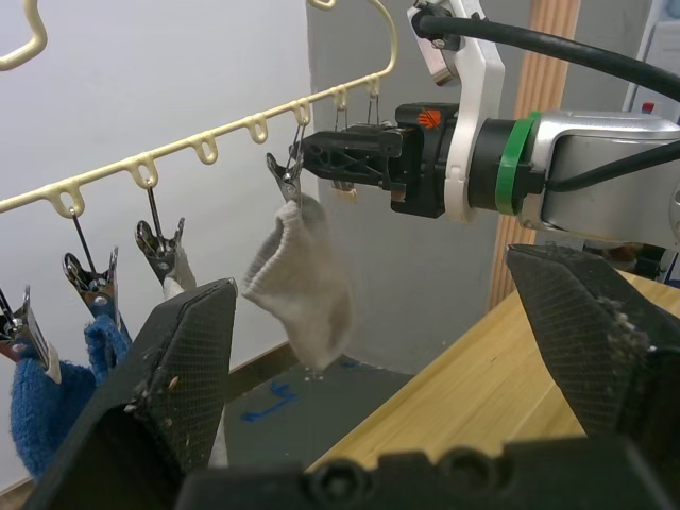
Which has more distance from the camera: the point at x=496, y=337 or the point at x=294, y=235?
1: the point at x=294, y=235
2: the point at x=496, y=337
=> 2
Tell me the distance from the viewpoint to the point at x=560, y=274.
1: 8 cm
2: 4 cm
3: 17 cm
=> 1
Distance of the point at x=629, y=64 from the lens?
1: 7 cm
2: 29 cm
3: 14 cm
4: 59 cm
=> 3
